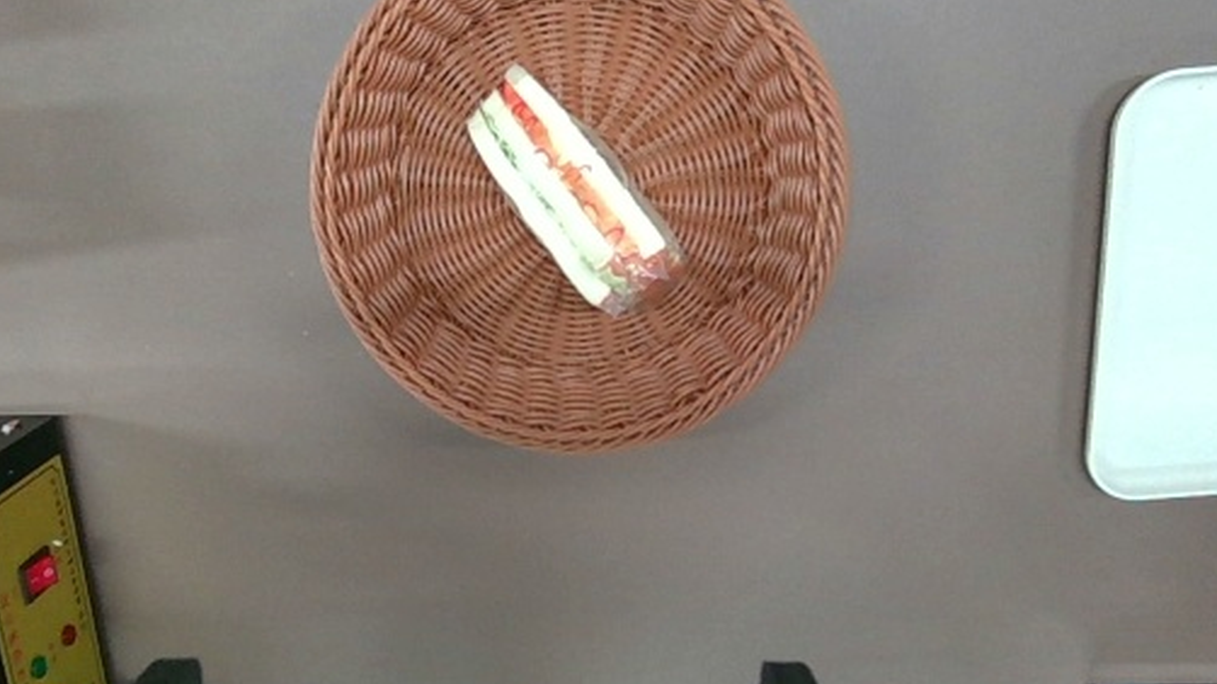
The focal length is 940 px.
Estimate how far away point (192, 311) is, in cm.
59.7
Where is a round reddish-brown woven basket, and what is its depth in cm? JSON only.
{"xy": [413, 299], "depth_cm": 56.9}
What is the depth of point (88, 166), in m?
0.572
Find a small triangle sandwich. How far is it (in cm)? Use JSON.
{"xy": [570, 192], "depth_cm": 47.0}
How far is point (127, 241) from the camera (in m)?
0.585
